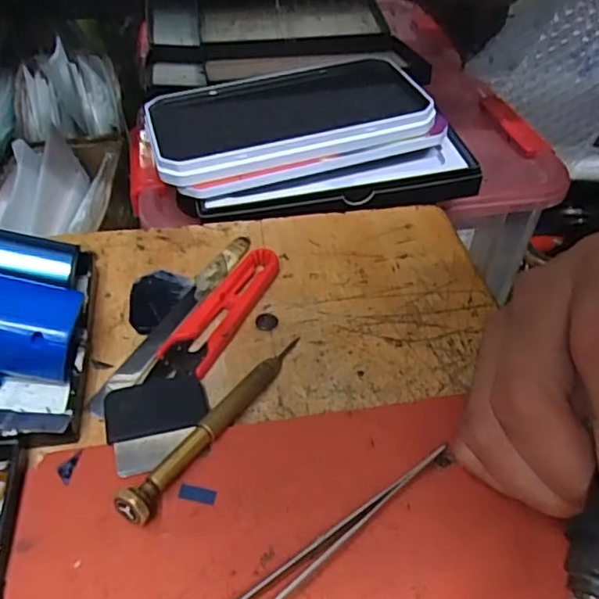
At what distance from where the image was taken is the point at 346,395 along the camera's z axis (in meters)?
0.258

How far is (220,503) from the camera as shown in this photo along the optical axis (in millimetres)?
216

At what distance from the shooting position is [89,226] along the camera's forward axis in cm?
46.0

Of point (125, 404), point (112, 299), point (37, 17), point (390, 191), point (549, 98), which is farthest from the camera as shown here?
point (37, 17)

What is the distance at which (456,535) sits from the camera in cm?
20.9

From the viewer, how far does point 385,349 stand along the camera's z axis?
277 mm

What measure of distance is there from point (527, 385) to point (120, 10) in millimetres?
612

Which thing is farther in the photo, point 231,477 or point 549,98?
point 549,98

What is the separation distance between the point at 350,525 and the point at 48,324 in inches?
5.56

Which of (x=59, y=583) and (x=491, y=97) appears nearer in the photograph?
(x=59, y=583)

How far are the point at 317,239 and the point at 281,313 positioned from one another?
60 millimetres

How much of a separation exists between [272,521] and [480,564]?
0.073 m

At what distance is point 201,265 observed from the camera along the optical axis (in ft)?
1.025

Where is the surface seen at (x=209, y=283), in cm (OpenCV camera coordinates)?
(-4.6, -0.8, 30.1)

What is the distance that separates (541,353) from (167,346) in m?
0.160

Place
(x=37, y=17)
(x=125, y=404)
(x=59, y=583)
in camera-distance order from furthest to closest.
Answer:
(x=37, y=17)
(x=125, y=404)
(x=59, y=583)

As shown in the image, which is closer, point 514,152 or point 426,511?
point 426,511

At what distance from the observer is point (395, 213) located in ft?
1.153

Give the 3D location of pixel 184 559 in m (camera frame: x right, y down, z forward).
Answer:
(-0.039, 0.089, 0.201)

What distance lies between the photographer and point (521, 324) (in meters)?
0.196

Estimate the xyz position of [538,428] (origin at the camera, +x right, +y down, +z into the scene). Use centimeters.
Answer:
(7.3, 3.9, 18.0)

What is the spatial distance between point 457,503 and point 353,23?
44.1 cm

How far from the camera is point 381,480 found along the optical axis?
220mm
